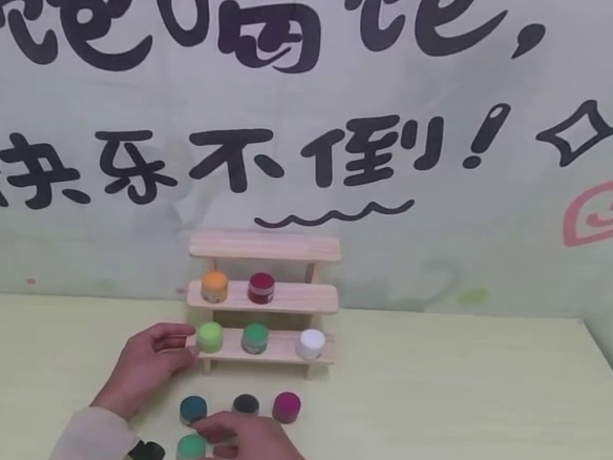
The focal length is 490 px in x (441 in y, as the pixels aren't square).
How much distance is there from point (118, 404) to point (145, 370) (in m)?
0.054

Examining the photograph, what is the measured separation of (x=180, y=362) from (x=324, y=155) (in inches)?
12.68

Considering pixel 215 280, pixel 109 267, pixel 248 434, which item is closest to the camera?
pixel 248 434

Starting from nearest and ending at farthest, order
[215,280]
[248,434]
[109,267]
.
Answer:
[248,434], [215,280], [109,267]

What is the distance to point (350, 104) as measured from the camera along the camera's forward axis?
52.8 centimetres

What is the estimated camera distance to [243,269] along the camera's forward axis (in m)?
0.711

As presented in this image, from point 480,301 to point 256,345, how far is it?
1.146ft

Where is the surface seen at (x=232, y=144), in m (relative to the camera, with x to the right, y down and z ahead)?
(-0.084, -0.106, 0.556)

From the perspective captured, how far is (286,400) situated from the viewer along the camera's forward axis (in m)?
0.589

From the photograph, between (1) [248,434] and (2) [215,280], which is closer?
(1) [248,434]

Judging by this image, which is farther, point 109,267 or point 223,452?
point 109,267

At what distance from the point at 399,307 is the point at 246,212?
11.49 inches

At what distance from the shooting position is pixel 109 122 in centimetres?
52.5

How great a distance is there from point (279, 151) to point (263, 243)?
135mm

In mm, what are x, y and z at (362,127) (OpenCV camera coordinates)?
(57, -118, 549)

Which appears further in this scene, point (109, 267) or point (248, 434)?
point (109, 267)

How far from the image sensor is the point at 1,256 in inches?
25.52

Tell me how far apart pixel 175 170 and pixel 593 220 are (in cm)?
51.1

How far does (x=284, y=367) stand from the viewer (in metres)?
0.660

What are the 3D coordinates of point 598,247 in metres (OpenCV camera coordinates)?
(0.376, 0.029, 0.694)

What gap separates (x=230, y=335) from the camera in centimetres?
61.4

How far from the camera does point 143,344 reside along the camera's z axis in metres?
0.571

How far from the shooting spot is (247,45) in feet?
1.563
